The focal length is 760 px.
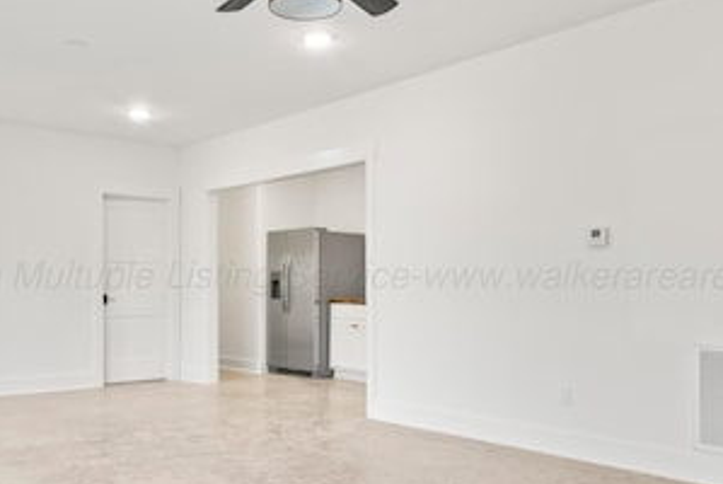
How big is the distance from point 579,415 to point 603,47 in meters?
2.21

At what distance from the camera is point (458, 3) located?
438cm

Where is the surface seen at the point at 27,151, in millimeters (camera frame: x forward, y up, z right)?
(7197, 886, -3294)

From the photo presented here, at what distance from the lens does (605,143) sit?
4700mm

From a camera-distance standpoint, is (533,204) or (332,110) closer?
(533,204)

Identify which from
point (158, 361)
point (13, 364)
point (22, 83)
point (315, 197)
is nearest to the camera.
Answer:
point (22, 83)

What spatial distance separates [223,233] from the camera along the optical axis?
9548mm

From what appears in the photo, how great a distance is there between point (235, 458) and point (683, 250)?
284 centimetres

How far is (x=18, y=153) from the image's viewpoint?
23.4 feet

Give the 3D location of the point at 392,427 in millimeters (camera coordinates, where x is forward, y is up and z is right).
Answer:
(5670, -1395, 215)

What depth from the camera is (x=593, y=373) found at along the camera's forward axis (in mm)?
4680

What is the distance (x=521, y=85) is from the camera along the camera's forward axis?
5.14 meters

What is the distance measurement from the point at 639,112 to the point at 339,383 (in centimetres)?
479

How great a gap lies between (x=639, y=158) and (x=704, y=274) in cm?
75

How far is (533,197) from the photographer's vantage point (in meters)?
5.05

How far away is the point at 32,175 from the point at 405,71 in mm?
3907

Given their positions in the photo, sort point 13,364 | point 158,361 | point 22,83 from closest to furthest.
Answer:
point 22,83 < point 13,364 < point 158,361

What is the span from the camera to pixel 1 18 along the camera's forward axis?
172 inches

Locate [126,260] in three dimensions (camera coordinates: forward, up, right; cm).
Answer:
(801, -20, -257)

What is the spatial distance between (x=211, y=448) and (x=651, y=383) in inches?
106

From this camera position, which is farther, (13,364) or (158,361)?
(158,361)

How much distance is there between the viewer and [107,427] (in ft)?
17.9

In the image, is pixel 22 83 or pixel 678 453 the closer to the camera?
pixel 678 453
